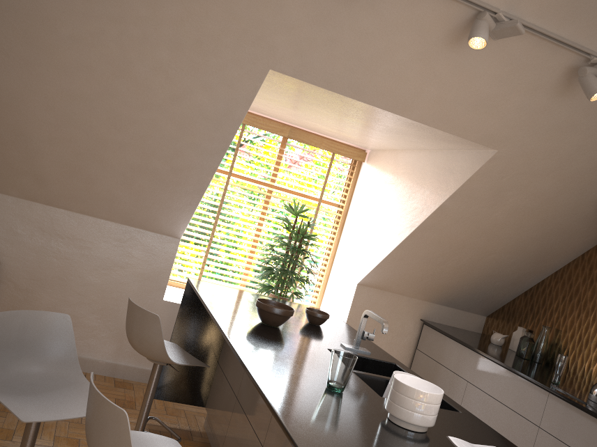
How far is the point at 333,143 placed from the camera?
531cm

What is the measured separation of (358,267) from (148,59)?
2.54m

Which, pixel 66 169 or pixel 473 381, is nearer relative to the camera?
pixel 66 169

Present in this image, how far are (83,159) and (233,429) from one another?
6.07 ft

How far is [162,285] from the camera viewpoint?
177 inches

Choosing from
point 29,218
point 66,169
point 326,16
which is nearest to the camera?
point 326,16

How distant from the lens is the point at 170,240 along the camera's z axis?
14.7 ft

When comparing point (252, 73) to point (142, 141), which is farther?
point (142, 141)

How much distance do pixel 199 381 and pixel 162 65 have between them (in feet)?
6.67

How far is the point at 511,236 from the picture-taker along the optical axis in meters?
4.36

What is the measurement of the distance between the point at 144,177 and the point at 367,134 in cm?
164

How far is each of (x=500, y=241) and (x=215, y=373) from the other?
7.16ft

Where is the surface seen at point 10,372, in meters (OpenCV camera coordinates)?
(-1.09, 0.57, 2.35)

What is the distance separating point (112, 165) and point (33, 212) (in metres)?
0.77

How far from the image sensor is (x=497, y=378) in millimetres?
4135

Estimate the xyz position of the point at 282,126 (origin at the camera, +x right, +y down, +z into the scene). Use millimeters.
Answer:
(-132, -816, 5161)

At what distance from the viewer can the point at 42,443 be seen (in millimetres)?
3221

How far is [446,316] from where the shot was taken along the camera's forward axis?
5.23 metres

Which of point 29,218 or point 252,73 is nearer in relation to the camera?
point 252,73

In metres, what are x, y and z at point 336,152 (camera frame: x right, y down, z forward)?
(0.33, -0.61, 5.33)

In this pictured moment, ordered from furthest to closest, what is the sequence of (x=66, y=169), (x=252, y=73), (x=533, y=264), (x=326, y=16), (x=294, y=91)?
(x=533, y=264) → (x=66, y=169) → (x=294, y=91) → (x=252, y=73) → (x=326, y=16)

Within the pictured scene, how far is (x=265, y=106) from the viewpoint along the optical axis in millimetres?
4552

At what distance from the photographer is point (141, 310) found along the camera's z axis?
9.86ft
